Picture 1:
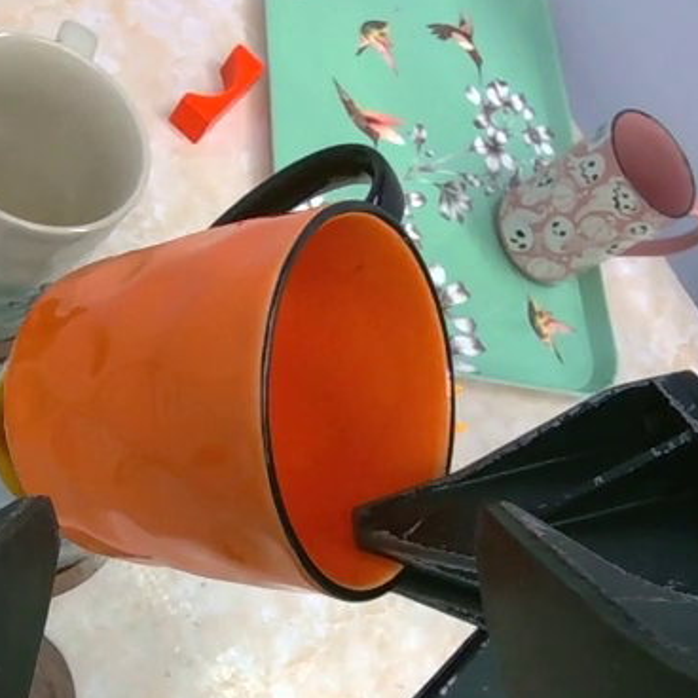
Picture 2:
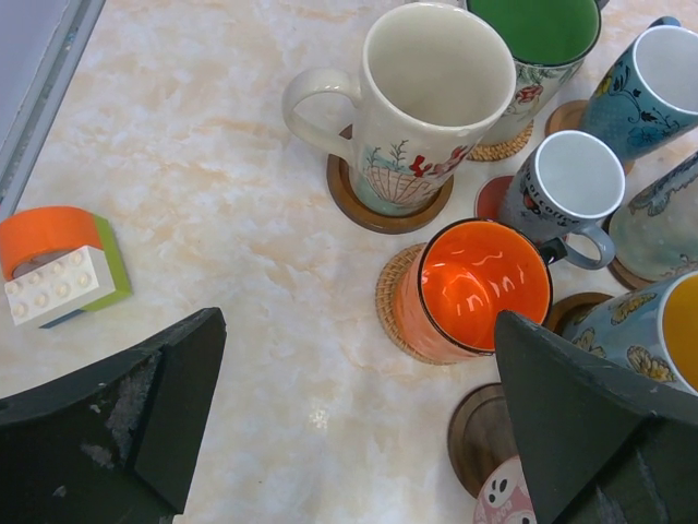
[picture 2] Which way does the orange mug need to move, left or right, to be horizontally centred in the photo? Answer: Left
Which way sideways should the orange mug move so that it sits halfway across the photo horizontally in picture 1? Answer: Right
